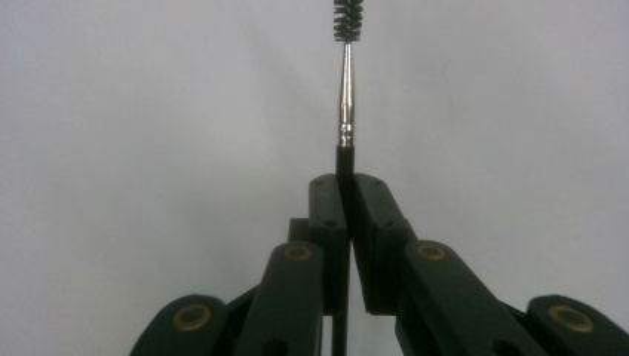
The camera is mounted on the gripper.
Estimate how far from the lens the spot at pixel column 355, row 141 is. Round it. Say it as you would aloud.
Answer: Fifteen centimetres
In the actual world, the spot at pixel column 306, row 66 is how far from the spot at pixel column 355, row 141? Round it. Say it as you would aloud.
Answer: Four centimetres
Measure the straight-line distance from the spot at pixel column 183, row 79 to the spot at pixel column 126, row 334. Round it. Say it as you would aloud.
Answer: Twelve centimetres
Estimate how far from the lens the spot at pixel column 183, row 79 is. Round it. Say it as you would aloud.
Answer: Fifteen centimetres
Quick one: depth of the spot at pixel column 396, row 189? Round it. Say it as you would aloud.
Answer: Fifteen centimetres
